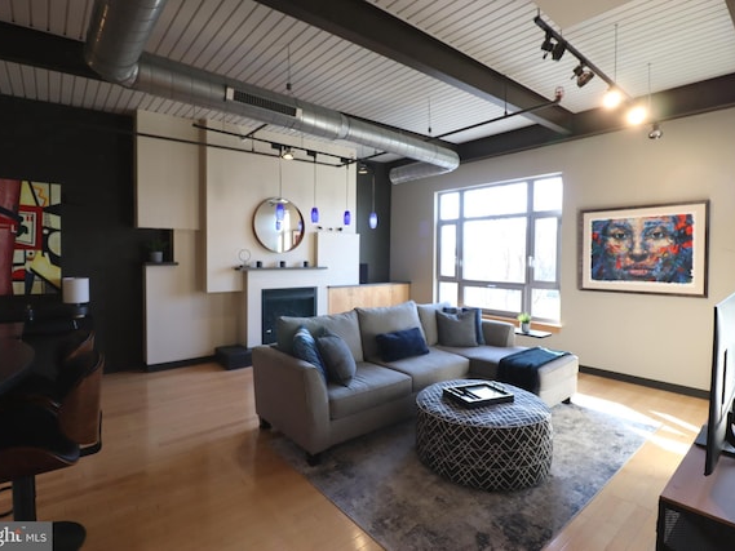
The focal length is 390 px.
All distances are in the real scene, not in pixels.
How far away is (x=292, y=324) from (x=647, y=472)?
292cm

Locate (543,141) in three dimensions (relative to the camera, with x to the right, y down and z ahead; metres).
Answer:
(2.40, -1.83, 5.27)

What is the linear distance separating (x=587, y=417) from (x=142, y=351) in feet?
17.4

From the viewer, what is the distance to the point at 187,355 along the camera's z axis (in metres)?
5.38

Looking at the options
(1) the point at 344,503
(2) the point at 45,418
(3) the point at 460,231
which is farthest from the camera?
(3) the point at 460,231

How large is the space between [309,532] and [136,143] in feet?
15.9

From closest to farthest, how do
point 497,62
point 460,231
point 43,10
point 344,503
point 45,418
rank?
point 45,418 → point 344,503 → point 43,10 → point 497,62 → point 460,231

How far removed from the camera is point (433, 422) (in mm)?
2701

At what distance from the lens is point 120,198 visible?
504 centimetres

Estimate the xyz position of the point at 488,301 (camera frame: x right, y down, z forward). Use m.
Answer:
(2.02, 0.43, 6.43)

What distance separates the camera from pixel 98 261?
493 cm

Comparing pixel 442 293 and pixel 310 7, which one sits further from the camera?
pixel 442 293

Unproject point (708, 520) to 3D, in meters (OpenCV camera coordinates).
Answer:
(1.10, 0.79, 1.24)

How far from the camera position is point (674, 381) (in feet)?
14.3

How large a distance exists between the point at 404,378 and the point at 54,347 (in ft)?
8.42

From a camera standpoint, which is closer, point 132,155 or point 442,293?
point 132,155

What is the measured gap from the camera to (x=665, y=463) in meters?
2.84

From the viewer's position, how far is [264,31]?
3.18 meters

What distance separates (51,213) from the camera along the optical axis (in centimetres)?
462

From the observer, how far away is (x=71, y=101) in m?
4.60

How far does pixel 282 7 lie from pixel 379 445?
3.21 m

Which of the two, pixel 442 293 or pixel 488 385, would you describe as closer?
pixel 488 385

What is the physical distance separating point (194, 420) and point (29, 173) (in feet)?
11.4
